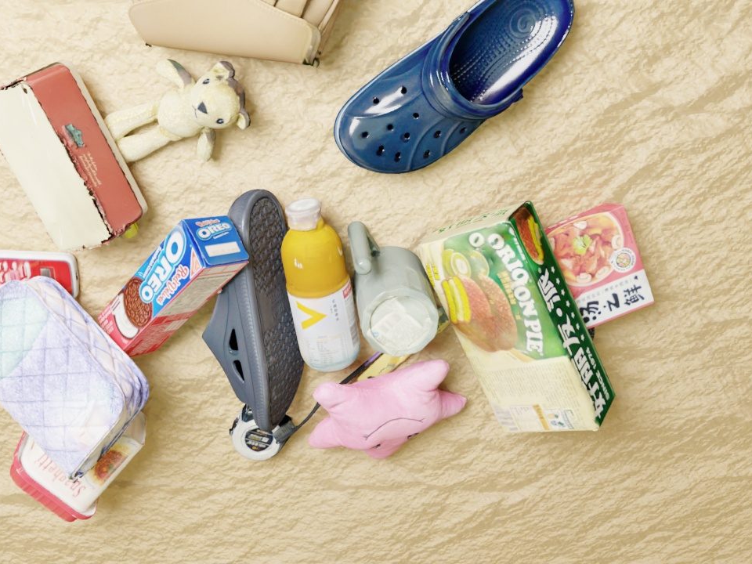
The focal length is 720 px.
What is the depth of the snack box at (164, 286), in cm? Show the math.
Edges: (112, 338), (233, 224)
True size parallel to the image plane ≈ 16.9 cm
Size in pixels = √((233 − 112)² + (338 − 224)²) = 166 px
Distance from the camera = focal length × true size / size in pixels = 720 × 16.9 / 166 = 73.3 cm
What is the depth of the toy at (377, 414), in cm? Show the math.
Edges: (309, 435), (466, 401)
True size parallel to the image plane ≈ 18.8 cm
Size in pixels = √((466 − 309)² + (435 − 401)²) = 161 px
Distance from the camera = focal length × true size / size in pixels = 720 × 18.8 / 161 = 84.1 cm
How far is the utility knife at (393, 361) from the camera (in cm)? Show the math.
Edges: (359, 381), (445, 313)
True size parallel to the image plane ≈ 12.8 cm
Size in pixels = √((445 − 359)² + (381 − 313)²) = 110 px
Distance from the camera = focal length × true size / size in pixels = 720 × 12.8 / 110 = 83.8 cm
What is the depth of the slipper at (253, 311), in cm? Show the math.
Edges: (239, 196), (267, 430)
True size parallel to the image plane ≈ 25.5 cm
Size in pixels = √((267 − 239)² + (430 − 196)²) = 236 px
Distance from the camera = focal length × true size / size in pixels = 720 × 25.5 / 236 = 77.8 cm
